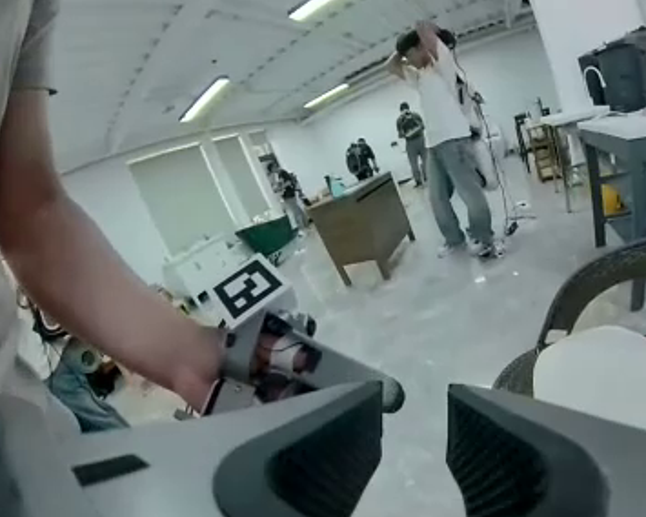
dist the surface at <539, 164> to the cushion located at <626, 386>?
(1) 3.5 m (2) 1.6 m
(1) 3.5 m
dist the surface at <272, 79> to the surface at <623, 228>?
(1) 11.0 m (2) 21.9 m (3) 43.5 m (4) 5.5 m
(4) 5.5 m
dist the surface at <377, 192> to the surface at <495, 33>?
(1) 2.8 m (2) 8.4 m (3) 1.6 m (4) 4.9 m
(4) 4.9 m
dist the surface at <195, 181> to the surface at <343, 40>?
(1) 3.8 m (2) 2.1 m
(1) 3.8 m
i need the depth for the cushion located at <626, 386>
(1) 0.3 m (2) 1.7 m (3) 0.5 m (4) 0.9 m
(1) 0.3 m
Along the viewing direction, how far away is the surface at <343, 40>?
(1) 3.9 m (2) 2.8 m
(1) 3.9 m
